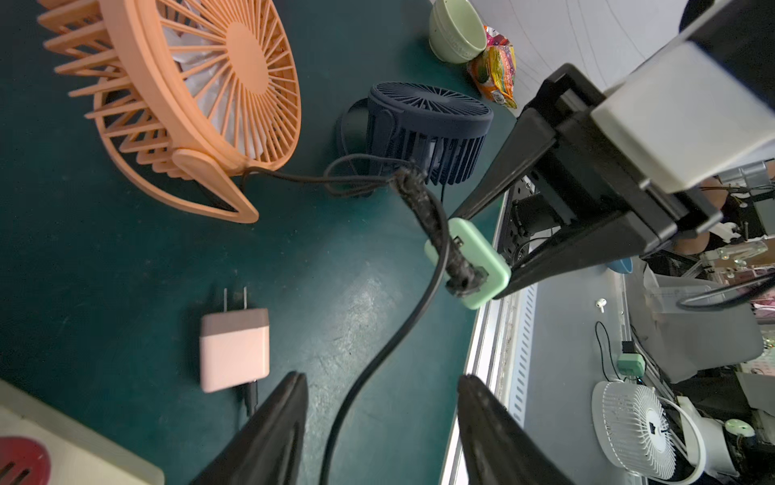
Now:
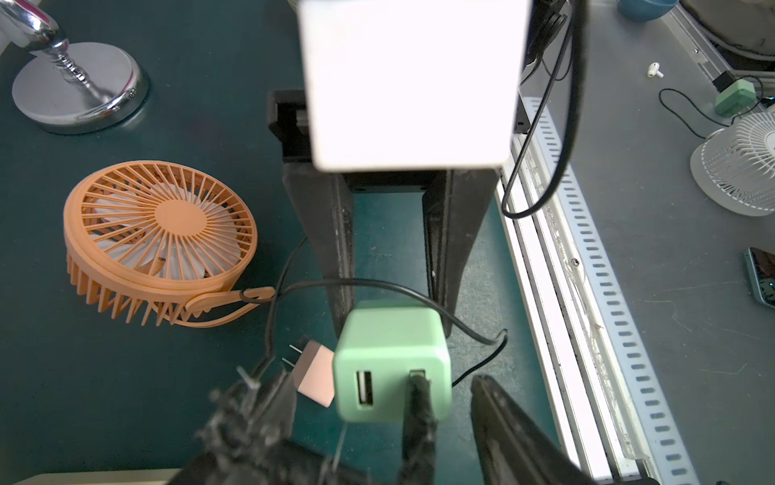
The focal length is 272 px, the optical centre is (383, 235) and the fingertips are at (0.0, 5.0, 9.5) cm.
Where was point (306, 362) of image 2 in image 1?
[233, 326]
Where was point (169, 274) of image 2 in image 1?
[198, 100]
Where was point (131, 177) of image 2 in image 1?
out of view
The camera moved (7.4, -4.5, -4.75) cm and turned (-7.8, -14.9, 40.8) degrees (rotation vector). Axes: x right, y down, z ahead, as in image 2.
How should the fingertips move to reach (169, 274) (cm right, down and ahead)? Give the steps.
Match in image 1: (198, 100)
Lens distortion: small, but non-square pixels can throw off triangulation
Estimated depth ≈ 20.0 cm
Right of the camera ≈ -15.8 cm
Down from the camera ≈ 2.7 cm
Offset = (right, down, depth) − fingertips = (-15.8, 2.7, 20.0) − (0.0, 5.0, 9.5) = (-15.8, -2.3, 10.5) cm
Is that point where the fingertips would close? no
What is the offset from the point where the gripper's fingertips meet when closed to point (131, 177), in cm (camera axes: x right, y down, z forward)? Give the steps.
Match in image 1: out of view, so can't triangulate
Estimated depth ≈ 22.6 cm
Right of the camera ≈ -21.0 cm
Down from the camera ≈ -4.6 cm
Offset = (right, down, depth) − fingertips = (-21.0, -4.6, 22.6) − (0.0, 5.0, 9.5) = (-21.0, -9.6, 13.1) cm
Is that point where the fingertips would close? no
